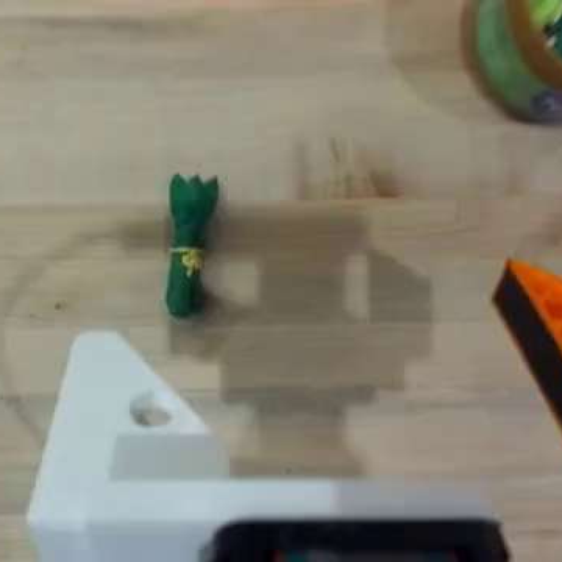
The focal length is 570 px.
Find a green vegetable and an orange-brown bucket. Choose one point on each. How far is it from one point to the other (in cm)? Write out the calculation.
Green vegetable: at (186, 245), depth ≈ 40.8 cm
Orange-brown bucket: at (556, 61), depth ≈ 34.3 cm
Difference across the image ≈ 25.2 cm
Depth difference = 40.8 − 34.3 = 6.5 cm
Total distance = √(difference across the image² + depth difference²) = √(25.2² + 6.5²) = 26.0 cm
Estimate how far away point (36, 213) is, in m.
0.425
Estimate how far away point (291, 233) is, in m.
0.425
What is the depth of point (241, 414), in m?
0.413
